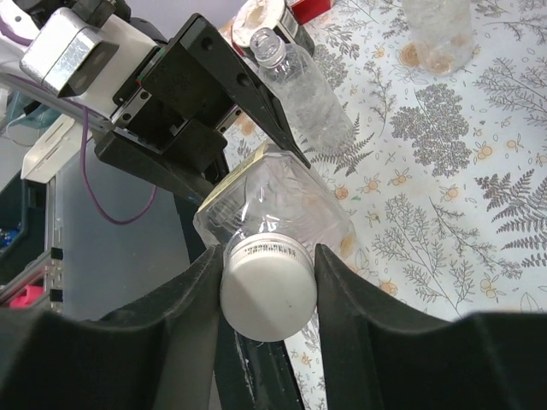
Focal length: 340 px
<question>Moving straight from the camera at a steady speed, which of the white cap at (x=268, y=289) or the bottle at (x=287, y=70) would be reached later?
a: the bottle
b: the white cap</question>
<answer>a</answer>
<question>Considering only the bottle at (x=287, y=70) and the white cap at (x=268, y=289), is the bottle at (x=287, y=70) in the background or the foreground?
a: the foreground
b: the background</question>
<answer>b</answer>
